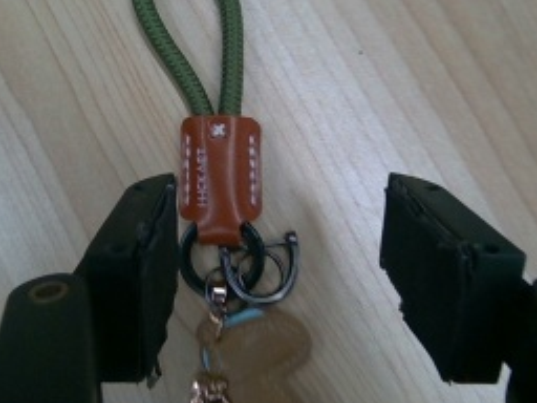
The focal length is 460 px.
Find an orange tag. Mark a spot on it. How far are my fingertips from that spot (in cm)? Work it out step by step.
Where the fingertips would meet: at (278, 208), depth ~ 11.2 cm
Orange tag: at (219, 181), depth ~ 13.8 cm
Ahead = object depth - fingertip depth = 13.8 - 11.2 = 2.6 cm
Right of the fingertips ~ -1.6 cm
Down from the fingertips ~ -0.7 cm
Distance = sqrt(ahead**2 + right**2 + down**2) = sqrt(2.6**2 + (-1.6)**2 + (-0.7)**2) = 3.1 cm
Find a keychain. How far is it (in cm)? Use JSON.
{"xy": [254, 341], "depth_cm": 14.2}
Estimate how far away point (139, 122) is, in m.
0.152
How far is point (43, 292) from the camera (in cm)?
6.9
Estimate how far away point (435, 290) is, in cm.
7.9
